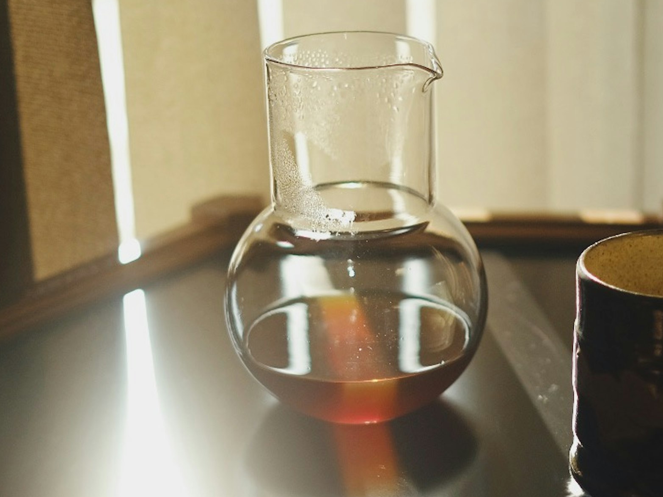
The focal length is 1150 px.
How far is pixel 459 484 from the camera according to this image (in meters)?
0.49

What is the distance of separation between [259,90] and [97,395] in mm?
434

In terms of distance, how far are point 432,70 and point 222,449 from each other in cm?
20

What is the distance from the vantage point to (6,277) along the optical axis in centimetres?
90

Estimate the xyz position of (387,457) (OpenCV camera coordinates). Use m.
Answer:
(0.03, 0.09, 0.51)

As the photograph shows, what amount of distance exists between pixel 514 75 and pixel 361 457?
0.62 metres

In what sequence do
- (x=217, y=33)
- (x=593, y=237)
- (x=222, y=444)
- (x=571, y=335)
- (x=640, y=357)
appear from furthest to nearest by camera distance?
1. (x=217, y=33)
2. (x=593, y=237)
3. (x=571, y=335)
4. (x=222, y=444)
5. (x=640, y=357)

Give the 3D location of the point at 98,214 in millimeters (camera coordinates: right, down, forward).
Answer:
(-177, -26, 922)

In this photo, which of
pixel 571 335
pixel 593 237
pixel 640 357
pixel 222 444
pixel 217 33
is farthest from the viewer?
pixel 217 33

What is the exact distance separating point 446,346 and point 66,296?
27cm

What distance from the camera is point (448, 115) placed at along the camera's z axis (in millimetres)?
1069

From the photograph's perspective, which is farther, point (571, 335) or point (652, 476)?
point (571, 335)

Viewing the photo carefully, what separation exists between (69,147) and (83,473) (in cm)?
41

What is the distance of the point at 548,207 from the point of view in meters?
1.12

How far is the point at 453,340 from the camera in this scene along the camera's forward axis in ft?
1.71

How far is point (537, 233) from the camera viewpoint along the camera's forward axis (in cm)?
79

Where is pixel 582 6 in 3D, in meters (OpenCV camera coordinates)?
(0.23, -0.23, 1.06)

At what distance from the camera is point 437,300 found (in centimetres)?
53

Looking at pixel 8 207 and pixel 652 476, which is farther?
pixel 8 207

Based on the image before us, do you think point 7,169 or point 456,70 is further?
point 456,70

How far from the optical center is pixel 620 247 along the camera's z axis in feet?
1.69

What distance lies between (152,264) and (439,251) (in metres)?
0.27

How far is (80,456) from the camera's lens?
543 millimetres
